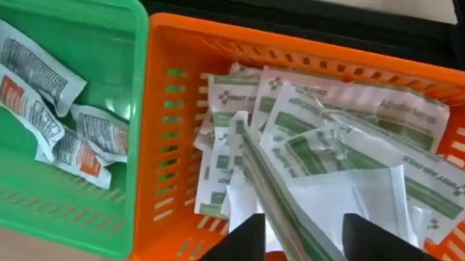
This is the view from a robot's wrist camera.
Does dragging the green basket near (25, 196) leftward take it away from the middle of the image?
yes
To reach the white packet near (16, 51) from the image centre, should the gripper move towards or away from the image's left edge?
towards
